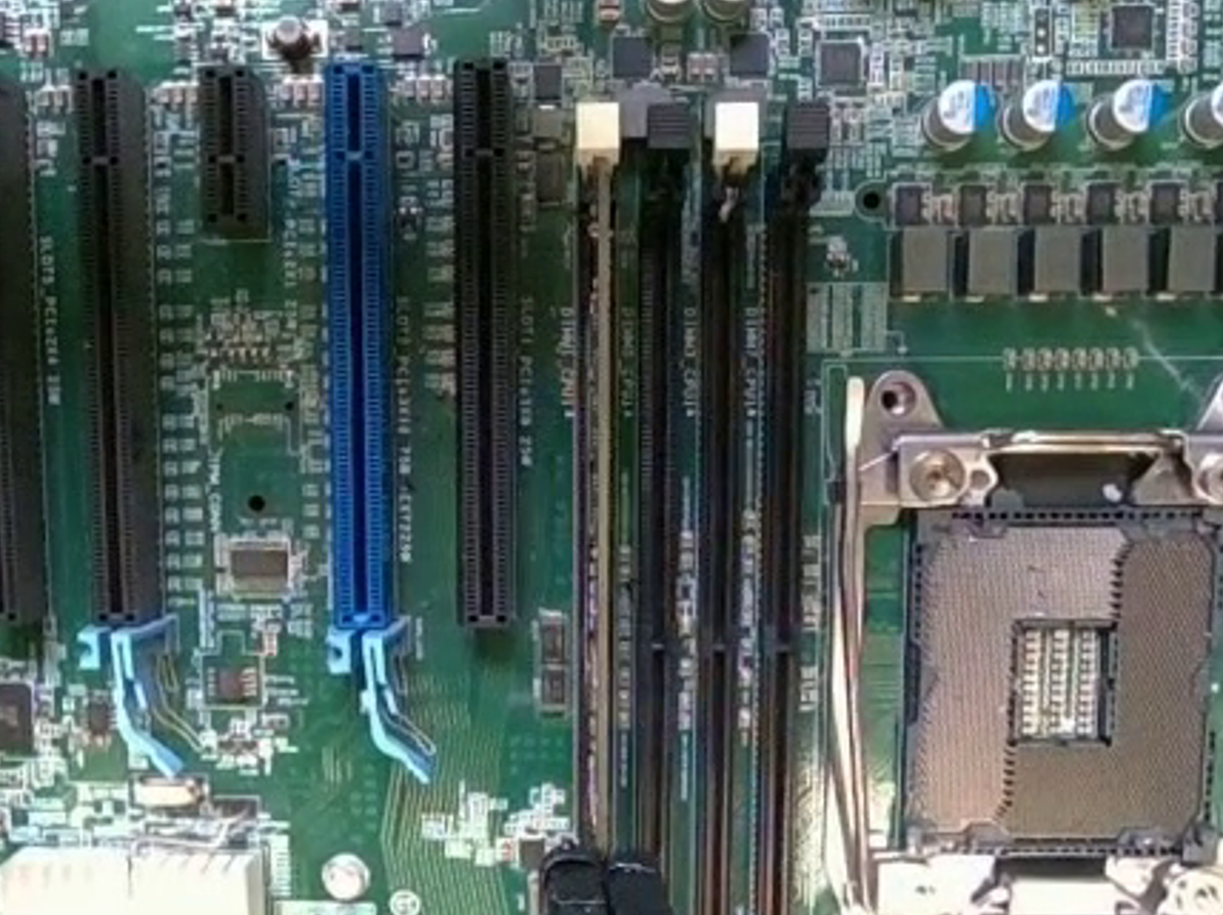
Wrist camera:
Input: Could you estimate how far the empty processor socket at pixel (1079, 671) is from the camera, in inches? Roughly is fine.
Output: The depth is 7 inches.
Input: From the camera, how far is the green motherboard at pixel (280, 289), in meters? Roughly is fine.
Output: It's roughly 0.19 meters from the lens.
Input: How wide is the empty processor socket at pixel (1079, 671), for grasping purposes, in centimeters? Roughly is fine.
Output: Somewhere near 5 centimeters.
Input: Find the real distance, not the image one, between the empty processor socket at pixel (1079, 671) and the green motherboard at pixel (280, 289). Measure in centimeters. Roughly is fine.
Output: That's roughly 15 centimeters.
